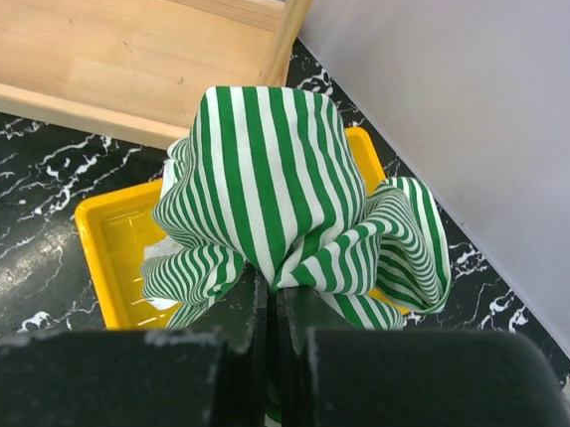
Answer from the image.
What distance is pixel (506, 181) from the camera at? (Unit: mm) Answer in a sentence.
In this image, the depth of pixel (506, 181) is roughly 488 mm.
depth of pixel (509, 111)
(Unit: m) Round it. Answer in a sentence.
In camera coordinates, pixel (509, 111) has a depth of 0.42 m.
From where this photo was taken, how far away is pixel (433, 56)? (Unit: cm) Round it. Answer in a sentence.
Pixel (433, 56) sits 45 cm from the camera.
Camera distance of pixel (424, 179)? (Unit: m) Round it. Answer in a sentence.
In this image, the depth of pixel (424, 179) is roughly 0.60 m.
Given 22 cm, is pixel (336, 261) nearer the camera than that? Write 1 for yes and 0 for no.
1
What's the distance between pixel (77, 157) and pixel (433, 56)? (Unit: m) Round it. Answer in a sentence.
The Euclidean distance from pixel (77, 157) to pixel (433, 56) measures 0.45 m.
